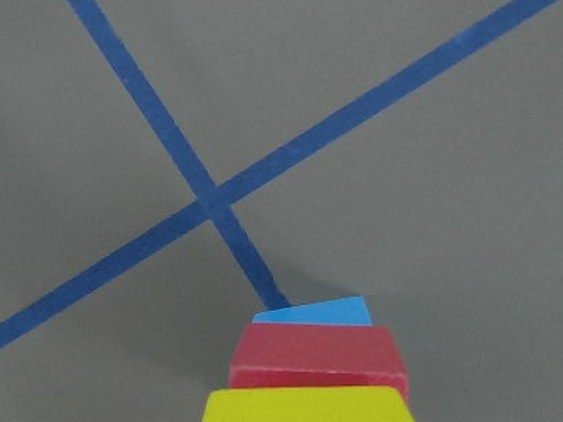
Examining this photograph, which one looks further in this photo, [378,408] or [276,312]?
[276,312]

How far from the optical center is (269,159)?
0.914 ft

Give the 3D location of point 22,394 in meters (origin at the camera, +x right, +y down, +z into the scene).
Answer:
(-0.117, 0.084, 0.296)

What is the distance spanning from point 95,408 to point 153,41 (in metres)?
0.166

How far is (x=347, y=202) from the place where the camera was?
279 millimetres

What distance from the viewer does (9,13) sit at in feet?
0.908

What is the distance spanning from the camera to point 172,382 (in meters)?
0.291

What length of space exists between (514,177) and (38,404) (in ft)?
0.764

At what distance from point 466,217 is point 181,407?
0.150 m

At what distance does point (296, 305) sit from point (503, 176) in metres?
0.104

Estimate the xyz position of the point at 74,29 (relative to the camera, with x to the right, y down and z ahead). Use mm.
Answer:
(-90, -79, 276)

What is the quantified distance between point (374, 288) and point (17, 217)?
16.1cm

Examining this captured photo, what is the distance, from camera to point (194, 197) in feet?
0.925

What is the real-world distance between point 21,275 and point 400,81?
0.188 meters

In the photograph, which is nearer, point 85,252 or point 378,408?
point 378,408

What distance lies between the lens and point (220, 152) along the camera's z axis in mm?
279

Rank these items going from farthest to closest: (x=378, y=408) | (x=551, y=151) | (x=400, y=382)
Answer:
(x=551, y=151) → (x=400, y=382) → (x=378, y=408)

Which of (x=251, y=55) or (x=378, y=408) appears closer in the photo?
(x=378, y=408)

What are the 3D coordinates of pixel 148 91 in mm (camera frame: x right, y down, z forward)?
(-58, -52, 278)

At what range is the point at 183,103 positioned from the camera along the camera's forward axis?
27.8 centimetres

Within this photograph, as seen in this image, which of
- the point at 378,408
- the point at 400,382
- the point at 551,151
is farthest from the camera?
the point at 551,151

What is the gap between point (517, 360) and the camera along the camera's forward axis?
282 millimetres

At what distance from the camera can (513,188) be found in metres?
0.275
